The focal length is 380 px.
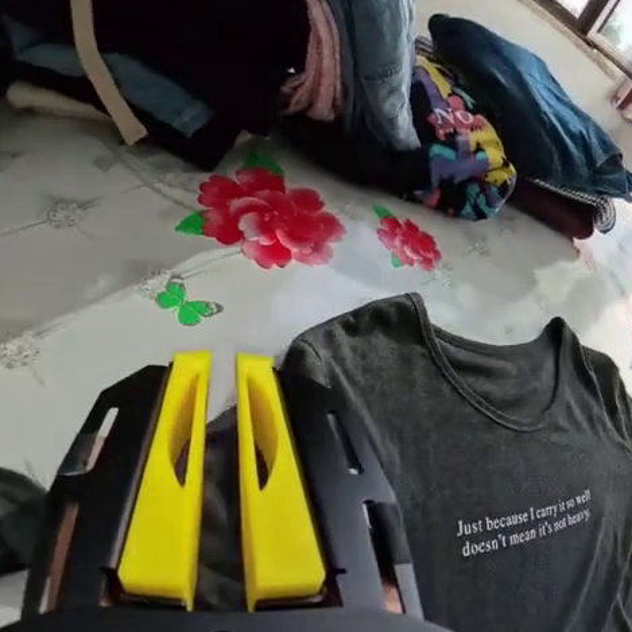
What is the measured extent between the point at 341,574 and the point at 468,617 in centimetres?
27.1

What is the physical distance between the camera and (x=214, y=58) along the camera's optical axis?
0.312 metres

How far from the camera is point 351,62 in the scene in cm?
33.0

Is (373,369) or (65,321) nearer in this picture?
(65,321)

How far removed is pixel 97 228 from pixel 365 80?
295 millimetres

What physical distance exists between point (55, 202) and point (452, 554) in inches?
18.16

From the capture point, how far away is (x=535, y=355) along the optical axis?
1.399 feet

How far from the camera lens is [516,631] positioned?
0.230m

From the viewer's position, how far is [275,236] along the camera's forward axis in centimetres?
36.9

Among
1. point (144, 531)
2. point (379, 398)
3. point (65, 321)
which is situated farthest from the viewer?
point (379, 398)

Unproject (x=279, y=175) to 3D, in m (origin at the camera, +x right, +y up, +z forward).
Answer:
(-0.037, 0.162, 0.424)

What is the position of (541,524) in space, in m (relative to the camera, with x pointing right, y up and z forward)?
(0.221, -0.182, 0.293)

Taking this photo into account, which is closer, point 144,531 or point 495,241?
point 144,531

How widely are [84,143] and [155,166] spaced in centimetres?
9.4

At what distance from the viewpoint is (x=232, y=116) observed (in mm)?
367

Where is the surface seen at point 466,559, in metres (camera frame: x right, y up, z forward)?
(0.129, -0.184, 0.253)

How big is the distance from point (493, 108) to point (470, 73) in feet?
0.232

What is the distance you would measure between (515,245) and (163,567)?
0.624 metres

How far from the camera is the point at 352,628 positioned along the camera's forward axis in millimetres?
46

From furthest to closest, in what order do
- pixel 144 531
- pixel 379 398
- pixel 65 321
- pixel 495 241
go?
pixel 495 241
pixel 379 398
pixel 65 321
pixel 144 531

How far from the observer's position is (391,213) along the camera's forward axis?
1.519 feet

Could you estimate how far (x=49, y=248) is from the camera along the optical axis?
0.270 m

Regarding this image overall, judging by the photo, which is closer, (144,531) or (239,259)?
(144,531)
